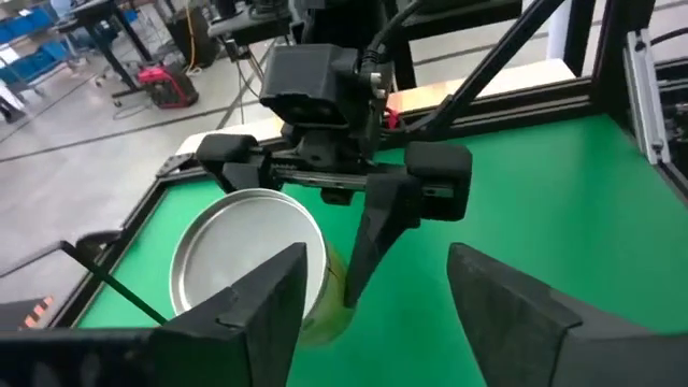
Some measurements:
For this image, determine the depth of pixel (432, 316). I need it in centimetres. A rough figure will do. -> 33
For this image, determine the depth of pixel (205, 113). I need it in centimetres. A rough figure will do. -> 311
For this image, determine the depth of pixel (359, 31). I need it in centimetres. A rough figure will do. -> 23
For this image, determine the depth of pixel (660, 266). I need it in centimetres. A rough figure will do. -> 30
